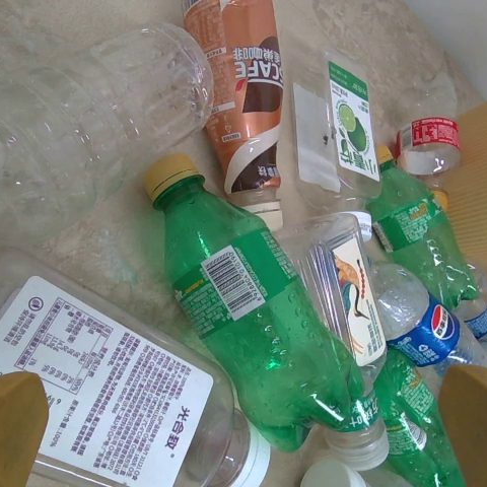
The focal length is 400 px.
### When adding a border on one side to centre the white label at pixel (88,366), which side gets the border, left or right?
left

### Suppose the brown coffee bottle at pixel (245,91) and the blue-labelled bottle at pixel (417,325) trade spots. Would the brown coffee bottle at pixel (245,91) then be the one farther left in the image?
no

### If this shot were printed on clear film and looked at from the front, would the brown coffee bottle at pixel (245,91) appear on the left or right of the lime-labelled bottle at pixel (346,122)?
left

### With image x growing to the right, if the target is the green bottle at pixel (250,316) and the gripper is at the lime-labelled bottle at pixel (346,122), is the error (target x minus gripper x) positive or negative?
negative

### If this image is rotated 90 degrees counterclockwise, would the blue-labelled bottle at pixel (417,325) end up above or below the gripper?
above

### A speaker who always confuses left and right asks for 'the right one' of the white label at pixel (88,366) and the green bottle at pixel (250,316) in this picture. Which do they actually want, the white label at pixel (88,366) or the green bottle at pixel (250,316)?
the white label

